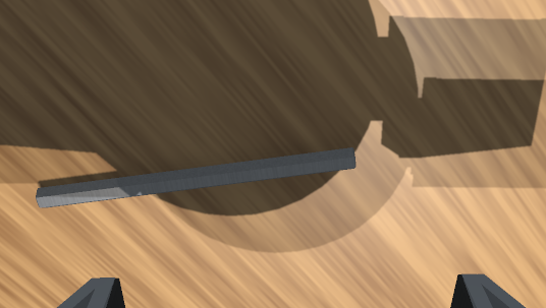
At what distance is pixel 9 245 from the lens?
0.173 meters

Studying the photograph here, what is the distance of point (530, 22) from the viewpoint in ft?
0.470

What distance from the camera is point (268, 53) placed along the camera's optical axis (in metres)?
0.148

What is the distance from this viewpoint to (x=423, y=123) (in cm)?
15.5

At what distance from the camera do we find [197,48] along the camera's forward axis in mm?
149

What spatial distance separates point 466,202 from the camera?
16.4 cm

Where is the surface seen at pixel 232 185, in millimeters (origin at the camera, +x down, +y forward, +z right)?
(9, 164, -11)

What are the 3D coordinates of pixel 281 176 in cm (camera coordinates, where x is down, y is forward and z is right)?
(0.6, 15.6, 0.2)

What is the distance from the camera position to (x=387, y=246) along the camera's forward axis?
17.0 centimetres

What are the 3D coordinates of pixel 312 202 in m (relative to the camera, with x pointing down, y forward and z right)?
(0.013, 0.165, 0.011)

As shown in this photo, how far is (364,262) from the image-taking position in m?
0.173

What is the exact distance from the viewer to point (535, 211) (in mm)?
164
